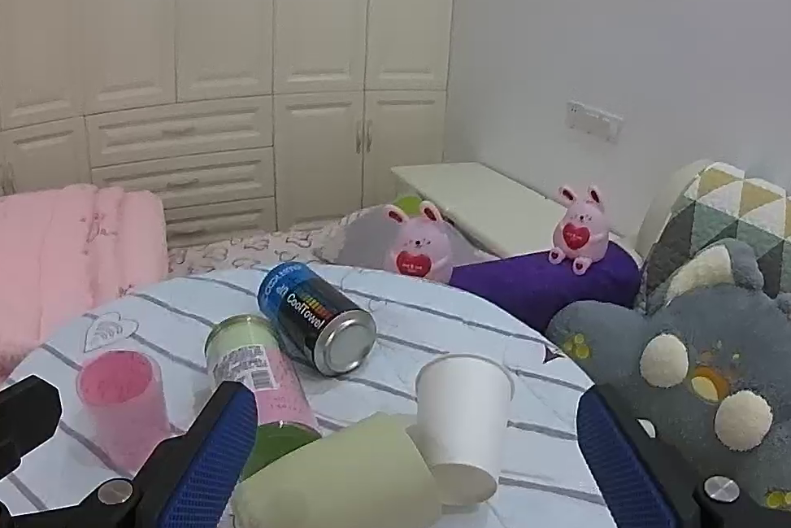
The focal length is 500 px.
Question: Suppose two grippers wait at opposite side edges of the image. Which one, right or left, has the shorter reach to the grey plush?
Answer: right

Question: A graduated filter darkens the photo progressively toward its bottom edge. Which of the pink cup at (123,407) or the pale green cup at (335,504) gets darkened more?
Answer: the pale green cup

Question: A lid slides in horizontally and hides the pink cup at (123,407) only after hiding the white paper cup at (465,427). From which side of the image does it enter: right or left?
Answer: right

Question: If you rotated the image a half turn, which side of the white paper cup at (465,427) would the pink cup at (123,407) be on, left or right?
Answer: right

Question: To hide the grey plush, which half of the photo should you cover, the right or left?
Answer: right

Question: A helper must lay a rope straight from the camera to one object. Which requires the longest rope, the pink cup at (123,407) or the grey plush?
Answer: the grey plush

